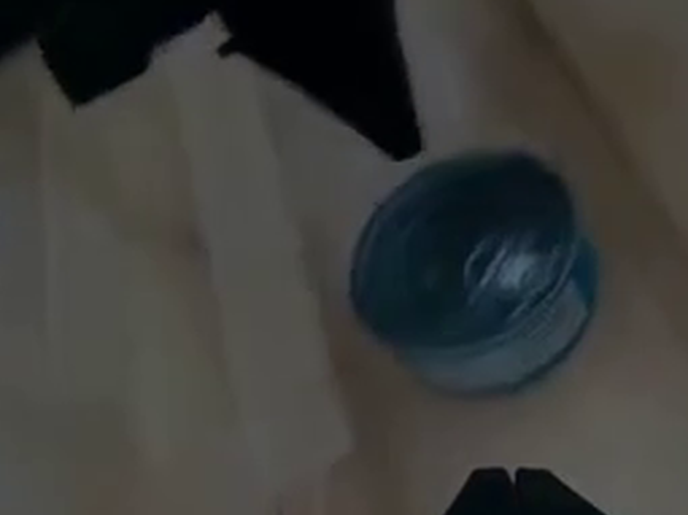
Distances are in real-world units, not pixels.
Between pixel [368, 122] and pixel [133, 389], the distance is 160 millimeters.
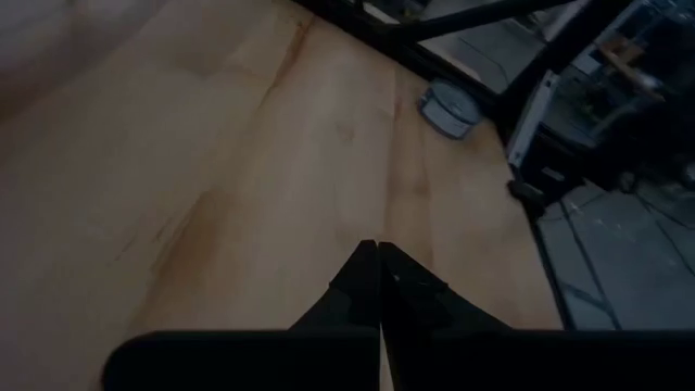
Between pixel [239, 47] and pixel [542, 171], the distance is 544 millimeters.
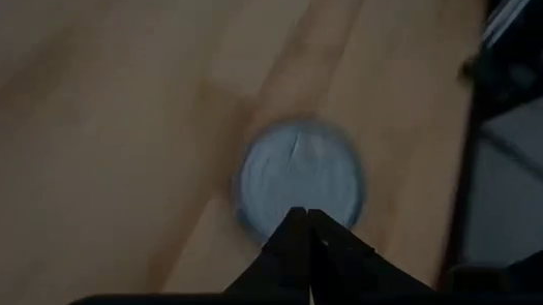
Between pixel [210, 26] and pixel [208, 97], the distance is 64 millimeters.
